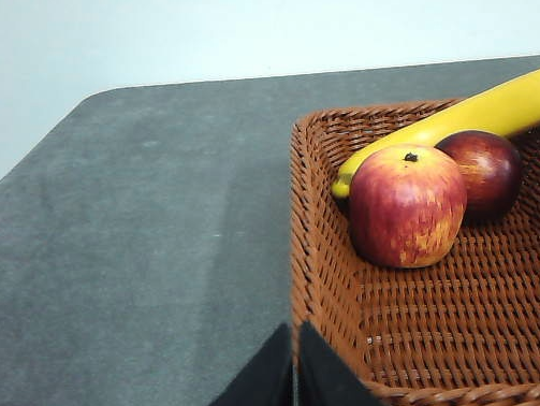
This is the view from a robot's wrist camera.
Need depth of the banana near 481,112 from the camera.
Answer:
13.7 in
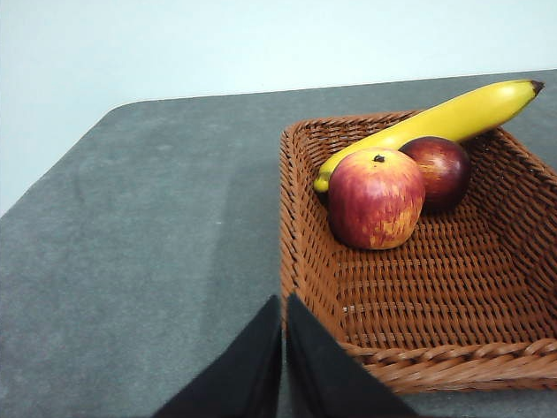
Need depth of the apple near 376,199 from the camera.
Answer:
10.7 in
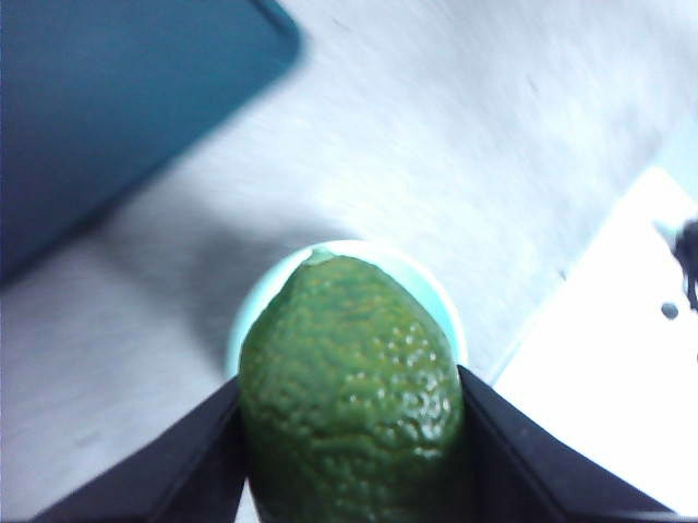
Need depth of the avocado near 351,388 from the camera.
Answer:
3.7 in
